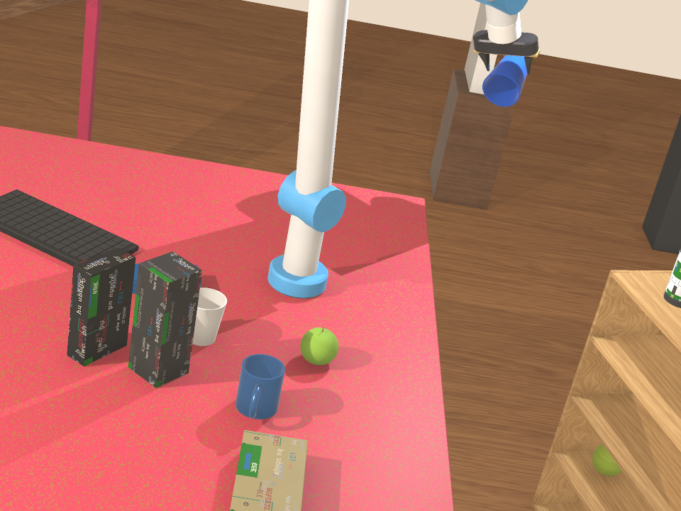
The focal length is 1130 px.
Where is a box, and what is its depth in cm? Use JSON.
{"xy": [164, 318], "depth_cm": 170.0}
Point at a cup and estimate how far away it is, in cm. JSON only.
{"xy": [506, 81], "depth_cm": 236.1}
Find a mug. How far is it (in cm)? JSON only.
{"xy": [259, 386], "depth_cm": 170.1}
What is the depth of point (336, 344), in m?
1.878
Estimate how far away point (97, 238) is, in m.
2.097
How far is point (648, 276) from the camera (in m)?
2.519
